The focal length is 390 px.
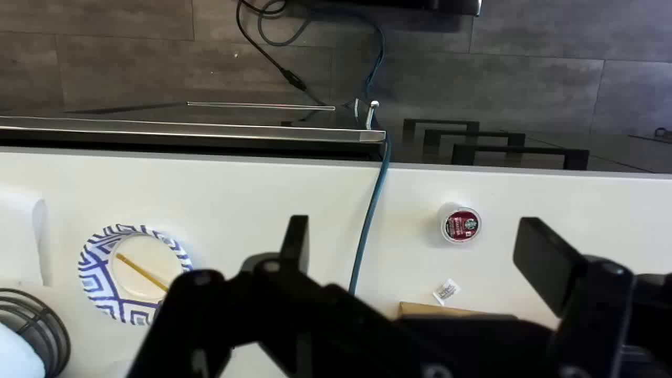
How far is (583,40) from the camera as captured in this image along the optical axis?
4.048 feet

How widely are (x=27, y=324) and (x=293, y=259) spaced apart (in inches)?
24.24

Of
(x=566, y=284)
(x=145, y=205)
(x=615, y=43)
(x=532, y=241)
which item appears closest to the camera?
(x=566, y=284)

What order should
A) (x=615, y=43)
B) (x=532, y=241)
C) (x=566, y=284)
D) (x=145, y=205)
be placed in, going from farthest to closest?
(x=615, y=43)
(x=145, y=205)
(x=532, y=241)
(x=566, y=284)

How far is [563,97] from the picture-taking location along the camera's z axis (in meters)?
1.280

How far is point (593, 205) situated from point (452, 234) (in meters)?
0.207

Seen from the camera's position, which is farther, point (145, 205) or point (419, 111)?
point (419, 111)

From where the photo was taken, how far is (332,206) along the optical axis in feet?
1.714

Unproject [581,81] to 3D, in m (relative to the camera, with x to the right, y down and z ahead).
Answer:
(0.799, -0.360, 1.266)

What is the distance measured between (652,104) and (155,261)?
1.535m

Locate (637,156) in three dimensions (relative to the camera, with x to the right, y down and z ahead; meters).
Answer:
(0.623, -0.072, 0.803)

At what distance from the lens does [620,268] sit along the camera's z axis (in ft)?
0.378

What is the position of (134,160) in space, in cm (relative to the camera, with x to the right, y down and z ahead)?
(-26.9, -3.9, 50.9)

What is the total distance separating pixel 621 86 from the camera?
126.7cm

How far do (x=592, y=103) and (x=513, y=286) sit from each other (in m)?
1.033

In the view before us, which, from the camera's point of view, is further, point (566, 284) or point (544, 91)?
point (544, 91)

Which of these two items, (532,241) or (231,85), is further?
(231,85)

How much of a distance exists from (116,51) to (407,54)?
0.974 m

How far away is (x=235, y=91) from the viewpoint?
1.320 meters

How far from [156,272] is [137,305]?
0.178ft

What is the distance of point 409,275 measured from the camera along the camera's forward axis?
1.800ft

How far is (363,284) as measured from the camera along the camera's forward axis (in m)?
0.553

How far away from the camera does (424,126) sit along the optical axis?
116.0cm
